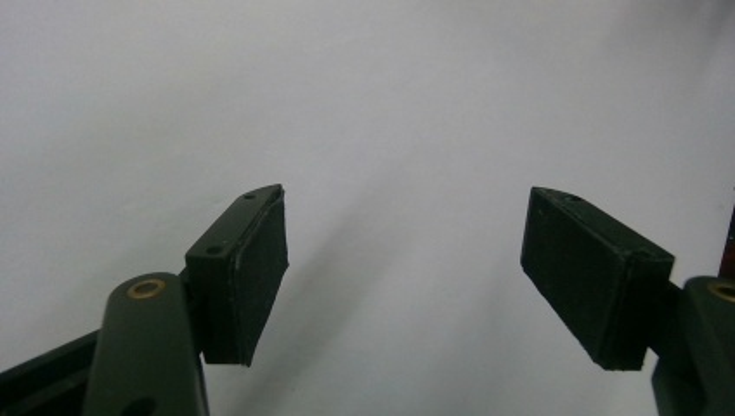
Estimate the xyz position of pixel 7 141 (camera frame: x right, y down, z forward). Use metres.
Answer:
(-0.132, -0.025, 0.138)

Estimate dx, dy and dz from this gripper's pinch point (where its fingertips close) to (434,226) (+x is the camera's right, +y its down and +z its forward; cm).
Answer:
(1.9, 0.6, 5.0)

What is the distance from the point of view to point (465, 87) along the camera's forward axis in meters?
0.20

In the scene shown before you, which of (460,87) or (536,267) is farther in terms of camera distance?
(460,87)

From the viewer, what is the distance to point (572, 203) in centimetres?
9.0

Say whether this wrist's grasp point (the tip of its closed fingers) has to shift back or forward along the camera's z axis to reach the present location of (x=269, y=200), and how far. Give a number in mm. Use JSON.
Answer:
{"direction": "back", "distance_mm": 20}

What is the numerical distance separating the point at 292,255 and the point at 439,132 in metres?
0.09

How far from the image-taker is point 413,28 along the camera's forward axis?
203mm

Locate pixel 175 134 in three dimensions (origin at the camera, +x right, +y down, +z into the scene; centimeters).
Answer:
(-7.8, -3.0, 15.3)

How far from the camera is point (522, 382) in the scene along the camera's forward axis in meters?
0.14

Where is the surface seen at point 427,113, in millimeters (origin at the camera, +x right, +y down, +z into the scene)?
(29, -46, 184)

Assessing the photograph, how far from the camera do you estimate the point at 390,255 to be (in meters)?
0.15

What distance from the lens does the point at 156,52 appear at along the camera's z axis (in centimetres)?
16.5

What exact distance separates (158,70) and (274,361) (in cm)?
13.1

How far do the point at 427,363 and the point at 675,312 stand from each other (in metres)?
0.09

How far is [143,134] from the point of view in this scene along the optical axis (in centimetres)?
15.0

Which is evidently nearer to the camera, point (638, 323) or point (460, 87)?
point (638, 323)

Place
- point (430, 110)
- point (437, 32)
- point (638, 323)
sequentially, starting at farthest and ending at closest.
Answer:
1. point (437, 32)
2. point (430, 110)
3. point (638, 323)

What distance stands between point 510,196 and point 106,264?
0.17 metres

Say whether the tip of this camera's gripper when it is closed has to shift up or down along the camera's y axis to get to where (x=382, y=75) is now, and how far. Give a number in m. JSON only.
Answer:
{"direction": "up", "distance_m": 0.068}

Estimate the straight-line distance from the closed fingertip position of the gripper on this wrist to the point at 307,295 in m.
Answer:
0.05

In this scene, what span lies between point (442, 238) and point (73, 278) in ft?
0.45

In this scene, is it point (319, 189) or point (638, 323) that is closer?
point (638, 323)

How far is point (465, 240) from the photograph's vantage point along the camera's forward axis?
0.16m

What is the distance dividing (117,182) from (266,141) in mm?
58

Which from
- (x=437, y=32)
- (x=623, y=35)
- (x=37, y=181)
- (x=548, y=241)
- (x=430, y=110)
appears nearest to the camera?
(x=548, y=241)

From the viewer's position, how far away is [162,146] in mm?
149
